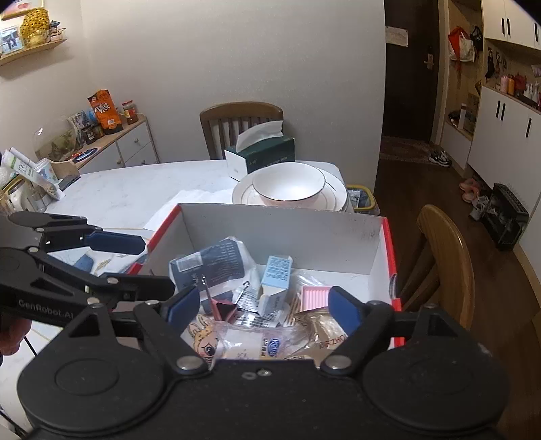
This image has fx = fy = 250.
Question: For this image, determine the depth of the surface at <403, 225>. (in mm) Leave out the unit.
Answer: 1496

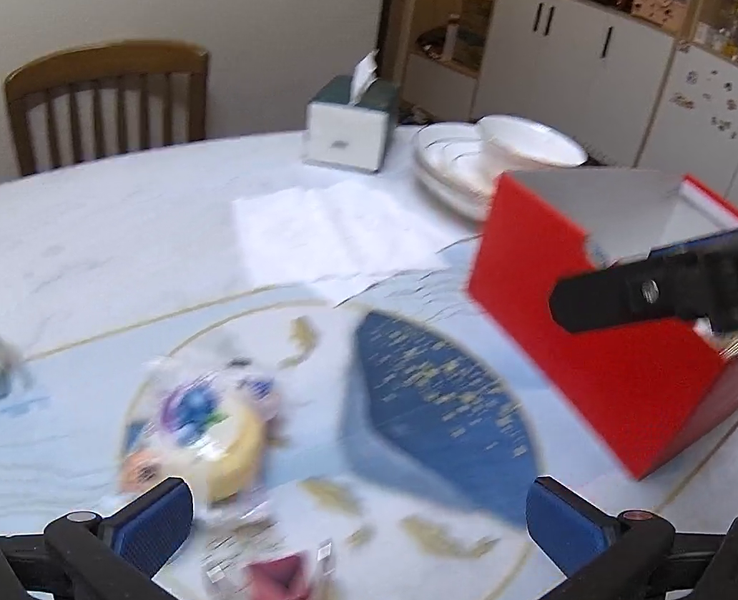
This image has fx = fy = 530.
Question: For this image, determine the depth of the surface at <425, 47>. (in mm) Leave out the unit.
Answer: 2900

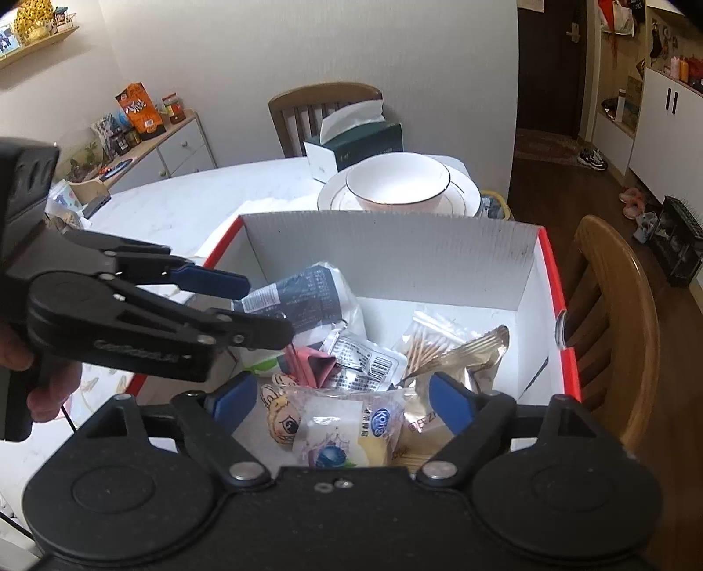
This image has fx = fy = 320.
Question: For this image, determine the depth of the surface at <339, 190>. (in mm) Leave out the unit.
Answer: 420

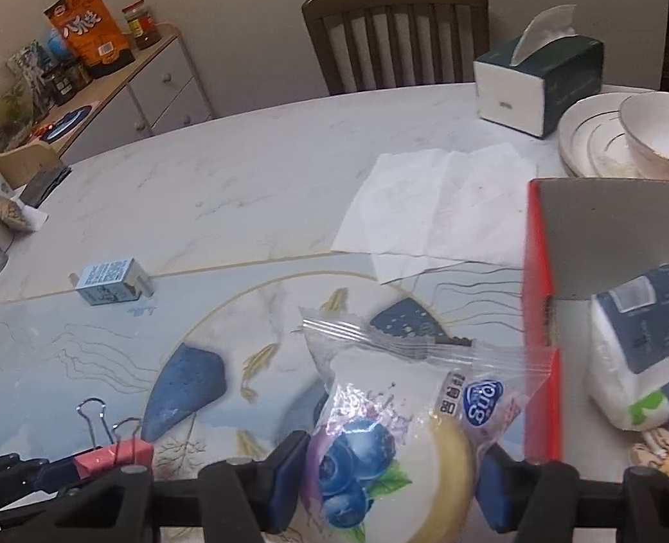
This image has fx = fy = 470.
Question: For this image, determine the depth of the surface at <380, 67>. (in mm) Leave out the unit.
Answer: 1181

